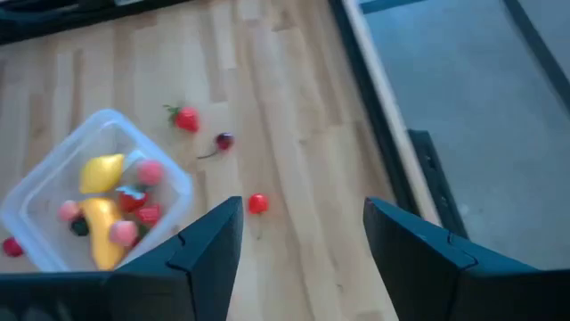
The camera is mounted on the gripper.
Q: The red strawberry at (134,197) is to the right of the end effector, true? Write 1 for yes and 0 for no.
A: 0
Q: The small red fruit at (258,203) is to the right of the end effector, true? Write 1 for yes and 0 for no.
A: 0
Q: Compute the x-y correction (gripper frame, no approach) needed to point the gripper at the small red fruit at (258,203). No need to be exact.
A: Move 4 centimeters to the left and 12 centimeters down.
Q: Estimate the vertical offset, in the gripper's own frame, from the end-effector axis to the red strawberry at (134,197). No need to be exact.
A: For the arm to point straight at the red strawberry at (134,197), its up/down shift in the gripper's frame is 11 centimeters down.
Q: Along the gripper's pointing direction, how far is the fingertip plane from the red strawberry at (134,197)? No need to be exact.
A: Estimated 22 centimeters.
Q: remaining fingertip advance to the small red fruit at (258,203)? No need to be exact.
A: I'd say 22 centimeters.
